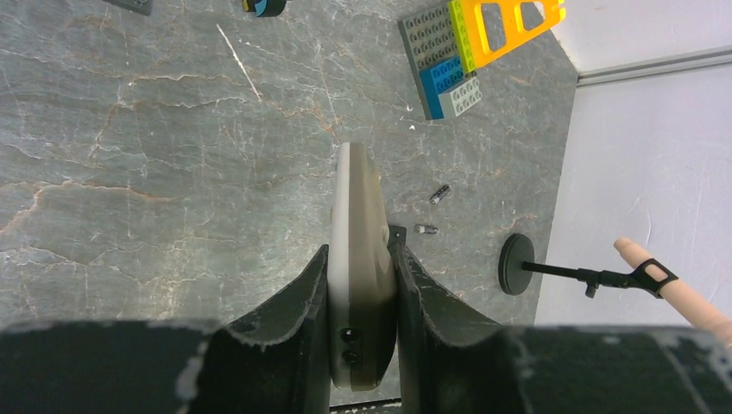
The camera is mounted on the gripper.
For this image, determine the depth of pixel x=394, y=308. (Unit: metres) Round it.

0.11 m.

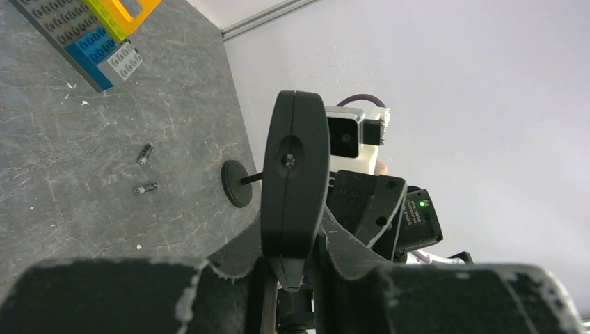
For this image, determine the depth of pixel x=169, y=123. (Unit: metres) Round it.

0.54 m.

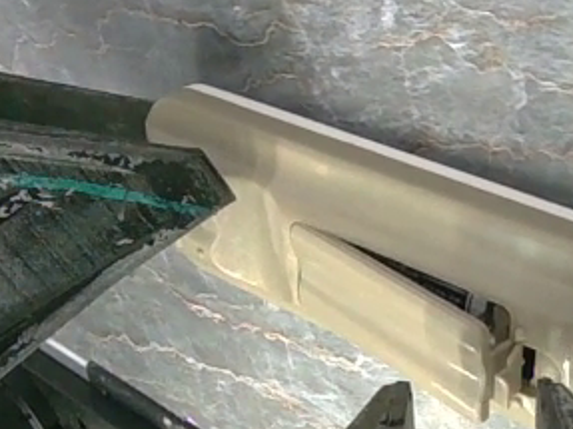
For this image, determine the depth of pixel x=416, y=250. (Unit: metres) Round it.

0.17 m.

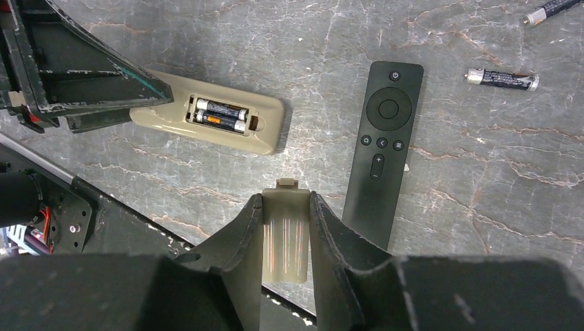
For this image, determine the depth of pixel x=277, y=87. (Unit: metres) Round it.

0.26 m.

